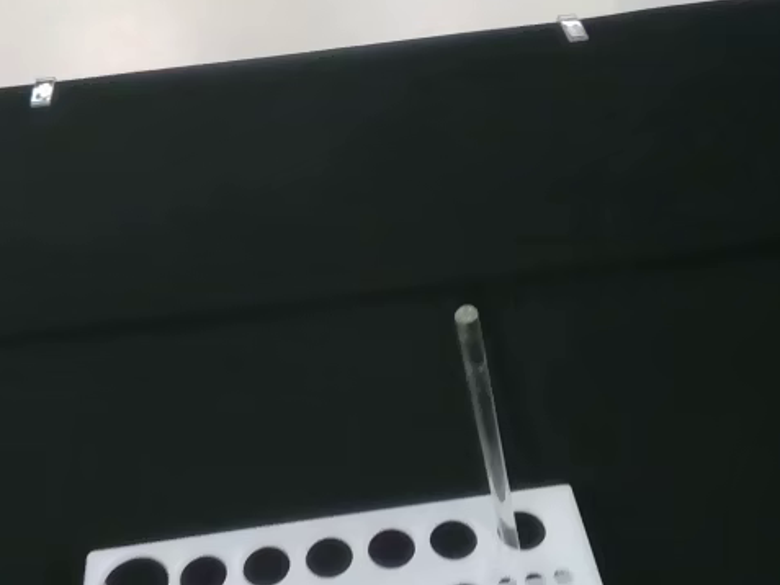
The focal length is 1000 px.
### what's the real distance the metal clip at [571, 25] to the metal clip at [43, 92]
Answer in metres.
0.503 meters

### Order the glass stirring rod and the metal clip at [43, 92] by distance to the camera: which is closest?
the glass stirring rod

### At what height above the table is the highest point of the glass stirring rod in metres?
0.246 meters

